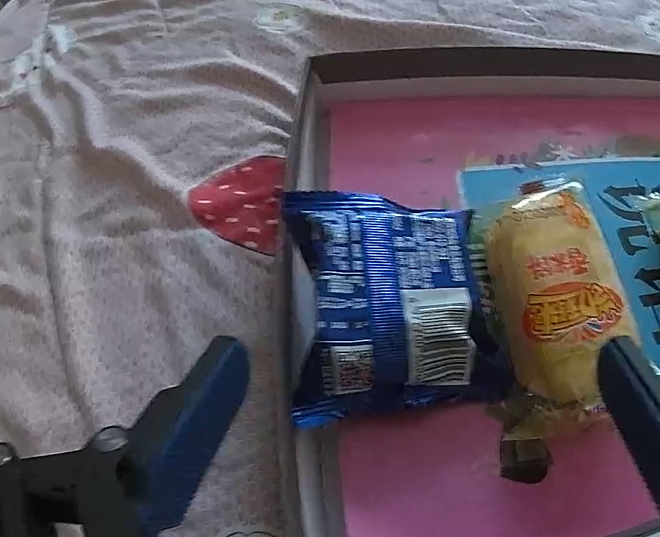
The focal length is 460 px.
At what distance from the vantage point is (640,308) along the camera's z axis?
0.152m

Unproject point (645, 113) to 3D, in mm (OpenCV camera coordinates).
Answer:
(174, -85, 203)

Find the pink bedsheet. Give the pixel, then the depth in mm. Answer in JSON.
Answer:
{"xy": [135, 59], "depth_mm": 278}

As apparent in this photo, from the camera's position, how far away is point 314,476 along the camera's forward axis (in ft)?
0.436

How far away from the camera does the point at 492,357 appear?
142mm

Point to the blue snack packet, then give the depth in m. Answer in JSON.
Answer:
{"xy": [385, 310], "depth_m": 0.137}

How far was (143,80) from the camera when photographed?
0.862 ft

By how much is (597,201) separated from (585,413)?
4.17 inches

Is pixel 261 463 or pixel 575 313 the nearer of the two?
pixel 575 313

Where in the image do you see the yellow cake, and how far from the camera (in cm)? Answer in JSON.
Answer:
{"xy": [557, 290], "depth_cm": 13.4}

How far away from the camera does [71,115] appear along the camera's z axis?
0.257 m

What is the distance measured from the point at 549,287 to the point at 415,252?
45 mm

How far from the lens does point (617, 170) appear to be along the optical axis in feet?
0.612

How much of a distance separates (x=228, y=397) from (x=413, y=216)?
8.7 cm

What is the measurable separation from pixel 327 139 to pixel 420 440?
0.460ft

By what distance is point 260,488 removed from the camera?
0.146m

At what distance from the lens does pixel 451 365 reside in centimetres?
13.8

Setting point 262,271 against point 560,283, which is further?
point 262,271

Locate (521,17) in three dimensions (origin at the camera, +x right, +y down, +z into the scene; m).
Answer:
(0.122, -0.166, 0.253)

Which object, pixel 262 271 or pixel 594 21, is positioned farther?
pixel 594 21
